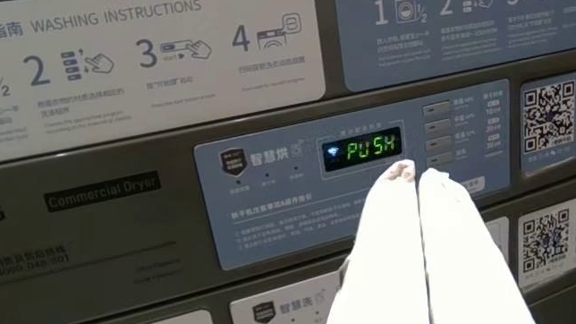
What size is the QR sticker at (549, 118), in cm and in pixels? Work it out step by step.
Physical size ≈ 6.1 cm
Edge pixels: (549, 84), (550, 146)
Size in pixels = √((550 − 549)² + (146 − 84)²) = 62 px
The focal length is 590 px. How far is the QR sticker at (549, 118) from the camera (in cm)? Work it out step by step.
Depth = focal length × physical size ÷ size in pixels = 590 × 6.1 ÷ 62 = 58.0 cm
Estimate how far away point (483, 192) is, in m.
0.553
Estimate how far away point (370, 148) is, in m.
0.488
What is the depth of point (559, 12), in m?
0.525
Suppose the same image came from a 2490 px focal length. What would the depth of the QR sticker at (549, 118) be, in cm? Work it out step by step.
Depth = focal length × physical size ÷ size in pixels = 2490 × 6.1 ÷ 62 = 245.0 cm
